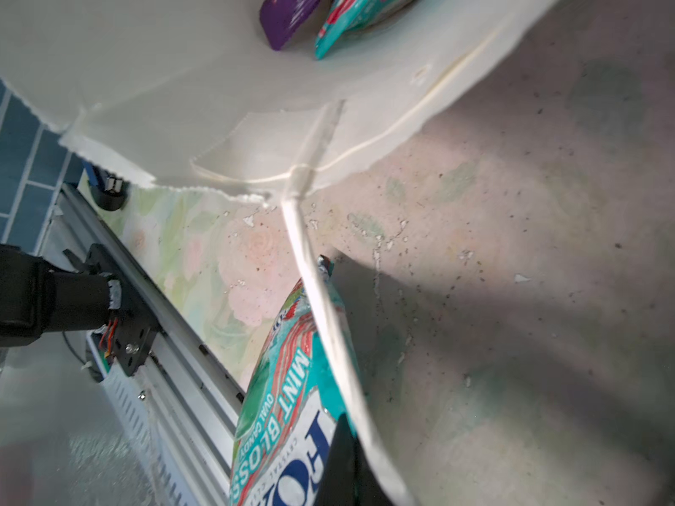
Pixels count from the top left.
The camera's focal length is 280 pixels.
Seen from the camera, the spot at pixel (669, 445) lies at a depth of 12 cm.
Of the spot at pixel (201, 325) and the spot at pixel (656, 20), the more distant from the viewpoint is the spot at pixel (201, 325).
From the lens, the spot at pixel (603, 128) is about 15 cm away.
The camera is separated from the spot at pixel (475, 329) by 16 cm.
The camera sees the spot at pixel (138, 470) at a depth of 31 cm.
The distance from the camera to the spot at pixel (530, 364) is 15 cm.
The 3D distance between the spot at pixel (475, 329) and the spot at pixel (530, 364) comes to 3 cm.
